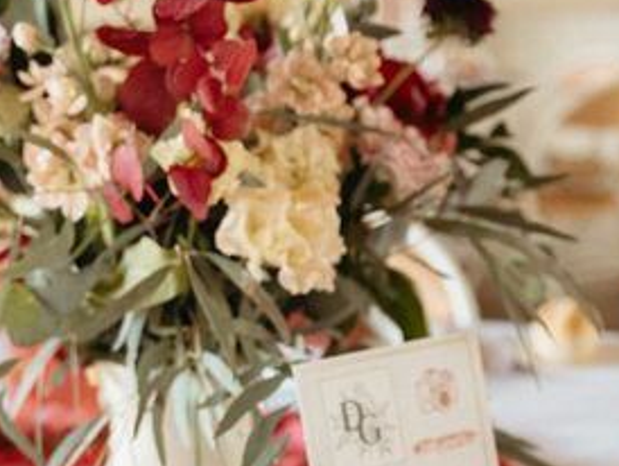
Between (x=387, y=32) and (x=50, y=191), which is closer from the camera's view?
(x=50, y=191)

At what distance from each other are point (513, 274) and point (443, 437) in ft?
0.54

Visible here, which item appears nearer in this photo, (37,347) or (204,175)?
(204,175)

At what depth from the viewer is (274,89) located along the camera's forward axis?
813 millimetres

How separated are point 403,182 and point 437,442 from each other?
7.5 inches

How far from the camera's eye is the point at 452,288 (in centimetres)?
181

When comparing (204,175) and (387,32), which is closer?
(204,175)

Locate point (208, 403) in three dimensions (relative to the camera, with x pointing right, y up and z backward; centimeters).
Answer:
(-7, -12, -84)

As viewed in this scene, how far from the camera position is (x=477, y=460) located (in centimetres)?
86

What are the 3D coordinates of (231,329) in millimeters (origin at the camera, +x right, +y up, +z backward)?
(-55, -66, -794)

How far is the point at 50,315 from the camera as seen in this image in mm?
835

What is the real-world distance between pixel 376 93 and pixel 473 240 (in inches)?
5.4

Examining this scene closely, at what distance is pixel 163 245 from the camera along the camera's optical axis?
2.70 ft

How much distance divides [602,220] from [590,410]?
14.0 feet

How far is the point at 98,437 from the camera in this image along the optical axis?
101 cm

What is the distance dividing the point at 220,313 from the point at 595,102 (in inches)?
138

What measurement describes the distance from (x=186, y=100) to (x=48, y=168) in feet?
0.38

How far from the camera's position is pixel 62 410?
4.05 feet

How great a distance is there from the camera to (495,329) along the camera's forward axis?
1667 millimetres

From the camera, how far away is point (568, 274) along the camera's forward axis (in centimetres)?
91

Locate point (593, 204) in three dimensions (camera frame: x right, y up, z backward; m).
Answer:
(0.91, 0.10, -3.75)
